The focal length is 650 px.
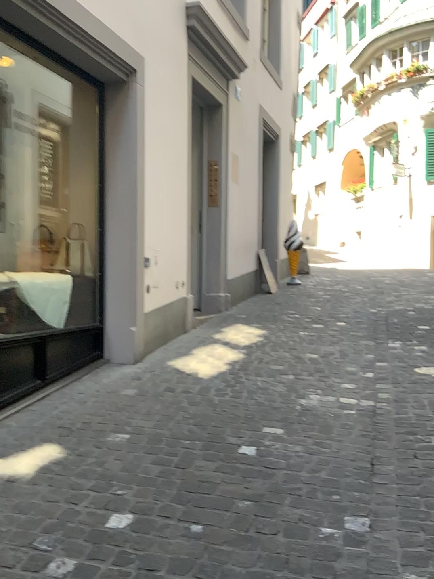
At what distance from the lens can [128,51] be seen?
4.56 m

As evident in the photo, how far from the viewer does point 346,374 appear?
440 cm

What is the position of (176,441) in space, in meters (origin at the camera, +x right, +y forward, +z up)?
(-0.20, 3.23, -0.76)

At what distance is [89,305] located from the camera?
4.90 m

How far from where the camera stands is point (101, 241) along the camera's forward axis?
16.4 ft

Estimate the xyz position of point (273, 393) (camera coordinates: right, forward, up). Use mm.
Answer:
(353, 4017, -645)

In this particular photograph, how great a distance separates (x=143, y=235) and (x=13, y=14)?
5.88ft

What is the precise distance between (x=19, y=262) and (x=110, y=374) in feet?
3.54

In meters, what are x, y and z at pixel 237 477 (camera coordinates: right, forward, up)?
(0.09, 2.82, -0.82)

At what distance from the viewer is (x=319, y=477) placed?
282cm

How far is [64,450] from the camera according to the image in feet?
10.2

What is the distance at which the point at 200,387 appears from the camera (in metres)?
4.14

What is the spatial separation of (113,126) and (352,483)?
3229 millimetres

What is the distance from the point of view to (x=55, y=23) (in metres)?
3.69

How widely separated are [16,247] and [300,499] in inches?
116

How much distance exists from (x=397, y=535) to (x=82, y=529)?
1152mm

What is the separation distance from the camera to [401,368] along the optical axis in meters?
4.48

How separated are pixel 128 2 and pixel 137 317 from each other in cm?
228
